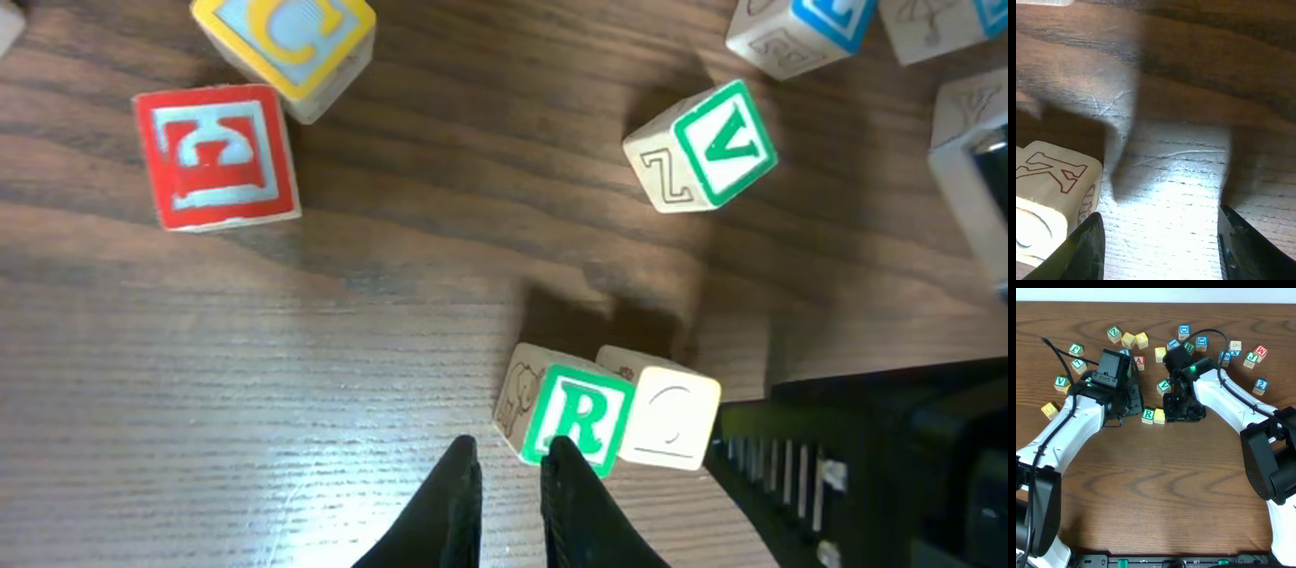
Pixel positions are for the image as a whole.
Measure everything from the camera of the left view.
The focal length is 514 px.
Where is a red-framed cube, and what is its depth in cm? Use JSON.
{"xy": [220, 155], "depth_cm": 11.5}
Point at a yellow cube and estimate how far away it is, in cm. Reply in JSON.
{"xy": [287, 38], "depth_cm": 11.7}
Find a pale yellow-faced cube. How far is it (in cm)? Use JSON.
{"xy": [675, 417], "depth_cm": 15.8}
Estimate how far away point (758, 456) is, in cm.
15.0
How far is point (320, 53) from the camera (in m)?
0.120
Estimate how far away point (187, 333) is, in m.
0.143
